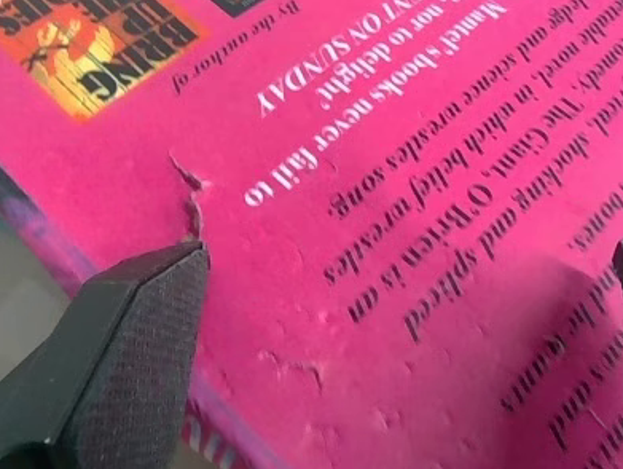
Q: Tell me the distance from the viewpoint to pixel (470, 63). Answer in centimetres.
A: It's 12.7 centimetres away.
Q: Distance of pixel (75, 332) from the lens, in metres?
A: Maybe 0.072 metres.
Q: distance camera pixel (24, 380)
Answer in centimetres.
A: Somewhere near 6.6 centimetres.
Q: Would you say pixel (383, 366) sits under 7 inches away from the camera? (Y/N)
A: Y.
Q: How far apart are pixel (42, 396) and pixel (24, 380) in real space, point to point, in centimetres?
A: I'd say 0.4 centimetres.
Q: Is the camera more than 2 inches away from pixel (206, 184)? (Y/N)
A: Y.
